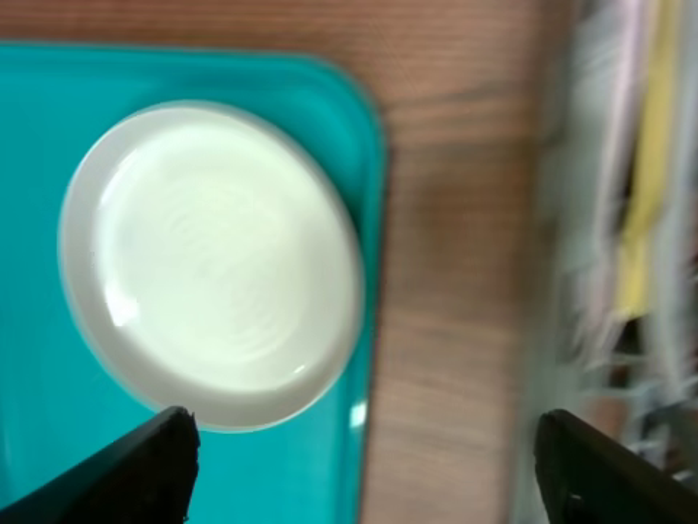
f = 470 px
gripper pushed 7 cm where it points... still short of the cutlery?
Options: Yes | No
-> Yes
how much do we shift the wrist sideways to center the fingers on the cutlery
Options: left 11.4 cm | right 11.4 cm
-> right 11.4 cm
